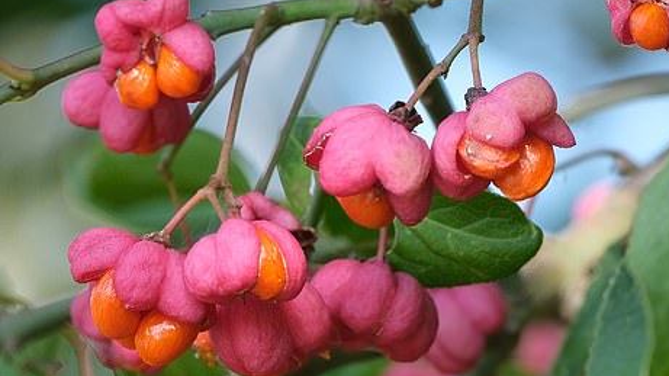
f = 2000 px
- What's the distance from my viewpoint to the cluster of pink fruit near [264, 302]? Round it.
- 0.21 m
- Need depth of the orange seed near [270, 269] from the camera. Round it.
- 0.21 m
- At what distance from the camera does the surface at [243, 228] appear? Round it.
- 0.21 m
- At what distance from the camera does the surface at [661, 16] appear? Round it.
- 0.21 m
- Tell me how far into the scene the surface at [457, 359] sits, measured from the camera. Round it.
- 0.30 m
